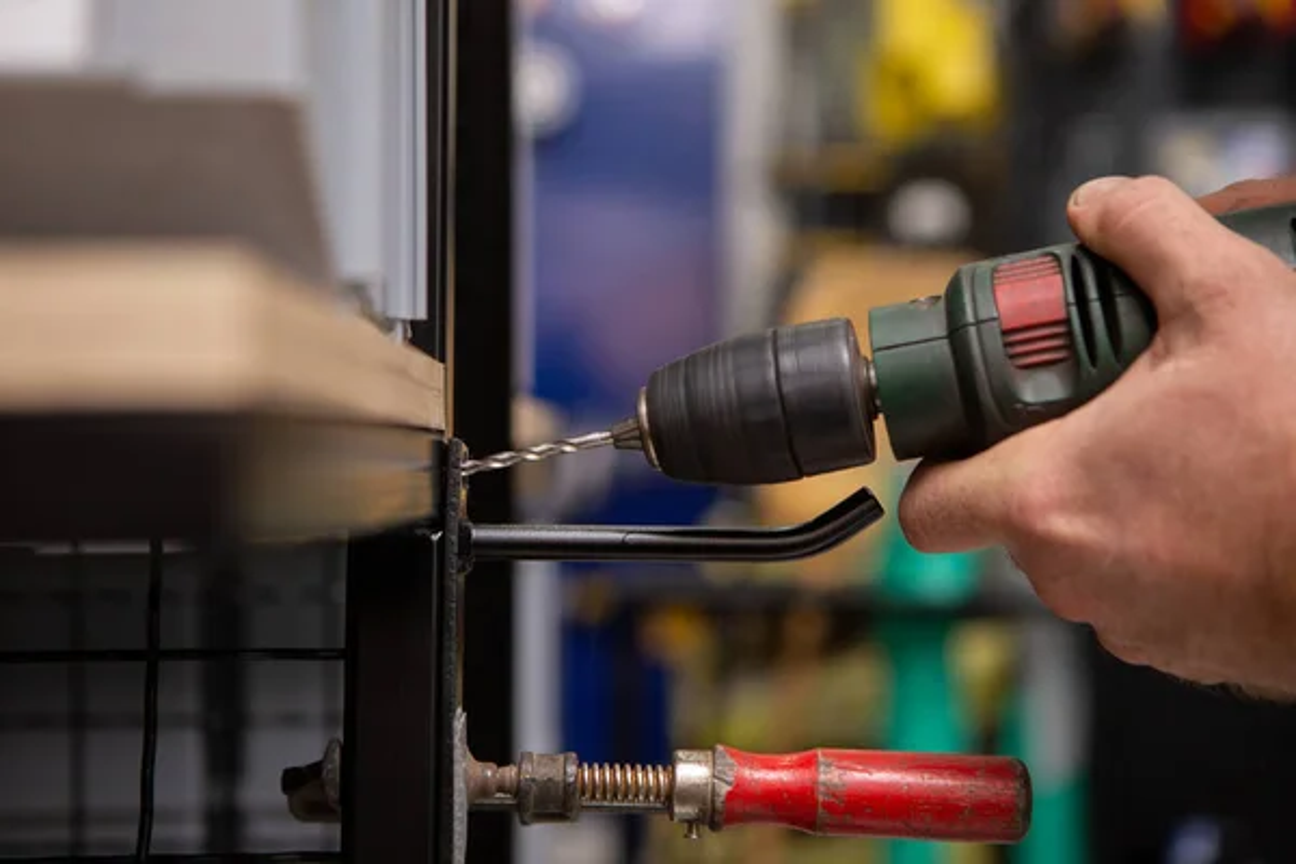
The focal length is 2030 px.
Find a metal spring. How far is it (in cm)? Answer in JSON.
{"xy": [625, 785], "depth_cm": 59.0}
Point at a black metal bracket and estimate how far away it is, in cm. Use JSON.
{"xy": [672, 536], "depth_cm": 60.5}
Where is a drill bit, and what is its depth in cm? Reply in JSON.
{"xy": [562, 446], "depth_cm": 60.9}
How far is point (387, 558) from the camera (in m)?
0.532
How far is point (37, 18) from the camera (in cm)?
34.8
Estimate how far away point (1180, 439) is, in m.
0.535
